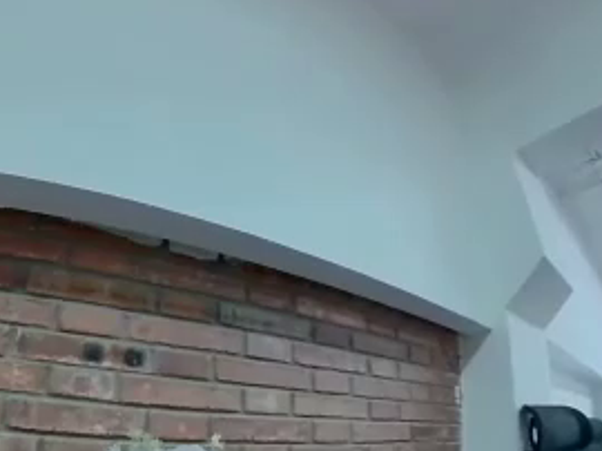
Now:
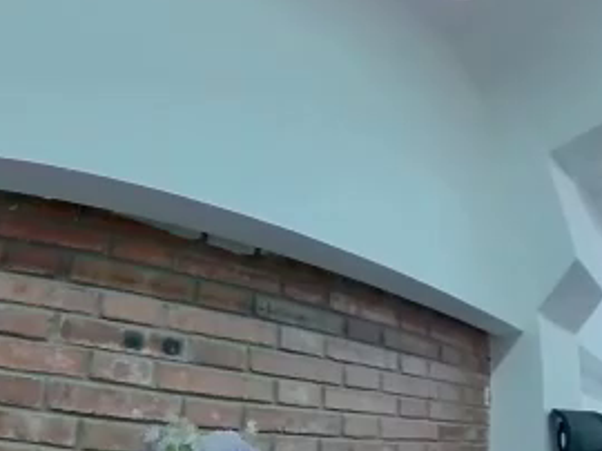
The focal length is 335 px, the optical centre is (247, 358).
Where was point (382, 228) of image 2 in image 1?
[347, 231]
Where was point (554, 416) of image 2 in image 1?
[525, 412]
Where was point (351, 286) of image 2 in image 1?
[318, 291]
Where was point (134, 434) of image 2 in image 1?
out of view
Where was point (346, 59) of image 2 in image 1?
[312, 60]
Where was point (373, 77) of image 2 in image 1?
[339, 78]
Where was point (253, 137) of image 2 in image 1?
[214, 140]
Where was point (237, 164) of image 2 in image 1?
[197, 168]
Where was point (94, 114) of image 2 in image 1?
[49, 119]
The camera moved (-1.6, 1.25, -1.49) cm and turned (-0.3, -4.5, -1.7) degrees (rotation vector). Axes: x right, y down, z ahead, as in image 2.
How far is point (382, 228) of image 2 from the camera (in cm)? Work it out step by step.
In image 1: (347, 231)
Lens distortion: too large to triangulate
Depth by eye ≈ 66.0 cm
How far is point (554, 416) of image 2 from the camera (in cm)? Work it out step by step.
In image 1: (525, 412)
Lens distortion: too large to triangulate
Depth by eye ≈ 77.2 cm
